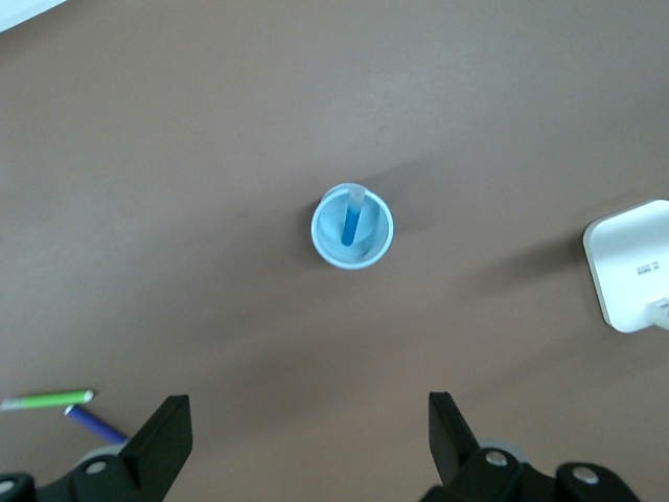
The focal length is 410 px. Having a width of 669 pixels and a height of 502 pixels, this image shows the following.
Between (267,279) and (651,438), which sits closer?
(267,279)

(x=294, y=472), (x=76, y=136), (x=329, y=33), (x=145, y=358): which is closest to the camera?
(x=329, y=33)

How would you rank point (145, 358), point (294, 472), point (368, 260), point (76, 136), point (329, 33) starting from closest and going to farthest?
point (368, 260) < point (329, 33) < point (76, 136) < point (145, 358) < point (294, 472)

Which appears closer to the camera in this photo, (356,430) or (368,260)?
(368,260)

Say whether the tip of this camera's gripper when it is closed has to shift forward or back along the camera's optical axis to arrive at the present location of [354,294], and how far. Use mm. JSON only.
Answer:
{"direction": "forward", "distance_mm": 400}

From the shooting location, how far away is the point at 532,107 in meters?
0.50

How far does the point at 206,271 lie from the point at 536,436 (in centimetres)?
55.3

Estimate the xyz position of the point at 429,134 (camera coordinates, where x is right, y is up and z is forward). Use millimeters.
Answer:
(117, 150, 513)

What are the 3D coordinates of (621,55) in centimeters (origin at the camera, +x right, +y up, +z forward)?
(34.6, 23.9, 48.8)

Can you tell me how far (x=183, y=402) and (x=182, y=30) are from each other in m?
0.49

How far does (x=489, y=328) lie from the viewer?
22.60 inches

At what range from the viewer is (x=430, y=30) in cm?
48.4

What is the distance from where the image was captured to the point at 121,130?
51.5 cm

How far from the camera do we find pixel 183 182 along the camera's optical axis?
53.0 cm

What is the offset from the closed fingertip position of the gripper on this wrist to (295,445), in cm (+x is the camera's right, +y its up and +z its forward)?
(-5.4, -23.8, 45.9)

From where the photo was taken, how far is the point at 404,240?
545 millimetres

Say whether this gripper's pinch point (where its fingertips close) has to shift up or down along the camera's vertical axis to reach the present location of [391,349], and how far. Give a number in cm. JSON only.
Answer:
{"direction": "down", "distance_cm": 8.0}

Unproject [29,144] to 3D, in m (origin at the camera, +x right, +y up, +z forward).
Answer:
(-0.399, 0.140, 0.521)

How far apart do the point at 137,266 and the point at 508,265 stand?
20.13 inches

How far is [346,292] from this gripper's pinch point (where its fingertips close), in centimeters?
40.0

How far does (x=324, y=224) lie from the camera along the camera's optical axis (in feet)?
1.76

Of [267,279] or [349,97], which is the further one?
[267,279]

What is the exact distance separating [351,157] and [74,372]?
1.690 feet

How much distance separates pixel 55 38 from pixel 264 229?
1.125 ft

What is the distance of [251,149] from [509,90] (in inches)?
13.07

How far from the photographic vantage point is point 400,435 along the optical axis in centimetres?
61.6

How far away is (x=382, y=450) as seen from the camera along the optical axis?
623mm
